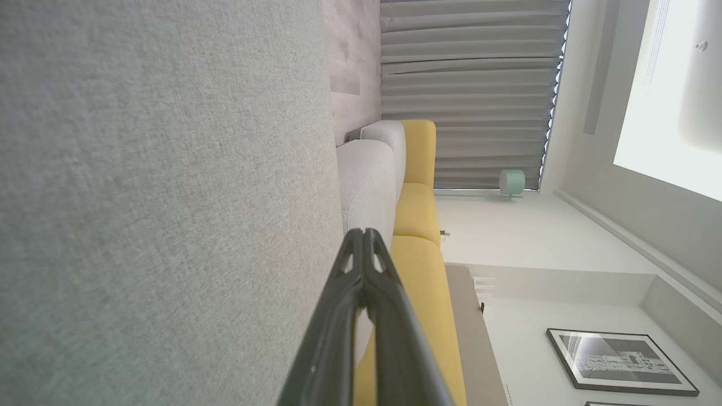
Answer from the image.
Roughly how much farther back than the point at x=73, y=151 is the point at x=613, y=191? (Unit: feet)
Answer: About 8.0 feet.
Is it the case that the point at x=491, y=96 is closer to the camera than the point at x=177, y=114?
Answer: no
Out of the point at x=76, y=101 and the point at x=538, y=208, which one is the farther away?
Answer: The point at x=538, y=208 lies farther out.
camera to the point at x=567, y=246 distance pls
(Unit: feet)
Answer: About 7.2 feet.
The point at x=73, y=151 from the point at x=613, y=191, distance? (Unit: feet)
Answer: Roughly 11.5 feet.
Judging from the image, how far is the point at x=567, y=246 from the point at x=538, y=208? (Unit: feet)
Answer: ~3.0 feet
